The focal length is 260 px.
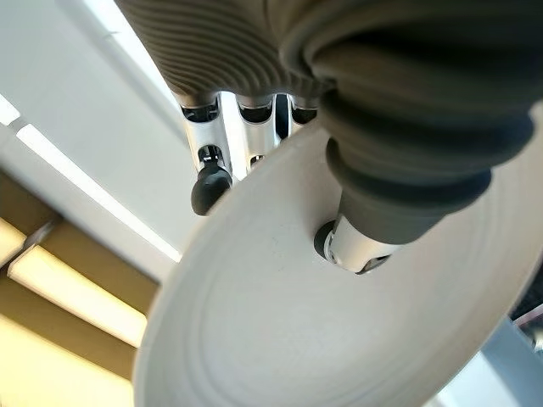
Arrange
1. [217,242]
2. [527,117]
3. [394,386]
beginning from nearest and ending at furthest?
[527,117] → [217,242] → [394,386]

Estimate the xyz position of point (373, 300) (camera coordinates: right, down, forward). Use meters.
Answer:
(0.059, 0.050, 0.164)

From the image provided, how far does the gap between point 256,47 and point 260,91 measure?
0.056 ft

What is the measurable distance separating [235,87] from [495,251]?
0.182m

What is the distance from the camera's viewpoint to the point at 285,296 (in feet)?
0.446

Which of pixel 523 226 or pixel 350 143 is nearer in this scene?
pixel 350 143

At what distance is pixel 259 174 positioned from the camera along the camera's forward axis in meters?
0.080

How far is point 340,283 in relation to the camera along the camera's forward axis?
0.490 ft

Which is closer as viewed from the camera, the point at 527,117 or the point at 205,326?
the point at 527,117

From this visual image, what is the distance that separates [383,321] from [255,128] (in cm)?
14.3

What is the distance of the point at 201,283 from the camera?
98mm

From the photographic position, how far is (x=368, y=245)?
0.294 ft

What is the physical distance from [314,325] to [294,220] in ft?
0.258

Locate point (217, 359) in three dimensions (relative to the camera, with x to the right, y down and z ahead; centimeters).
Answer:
(-2.9, 6.8, 12.8)

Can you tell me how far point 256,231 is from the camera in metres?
0.099

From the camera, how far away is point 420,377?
19.4 centimetres

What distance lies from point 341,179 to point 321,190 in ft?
0.097

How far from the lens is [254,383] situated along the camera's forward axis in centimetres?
14.6

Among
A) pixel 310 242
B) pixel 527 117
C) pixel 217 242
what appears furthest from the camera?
pixel 310 242

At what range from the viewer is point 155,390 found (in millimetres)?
109

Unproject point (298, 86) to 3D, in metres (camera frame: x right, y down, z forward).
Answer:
(0.006, -0.040, 0.080)

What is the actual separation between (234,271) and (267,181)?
0.043 metres

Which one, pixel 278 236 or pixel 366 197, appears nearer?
pixel 366 197
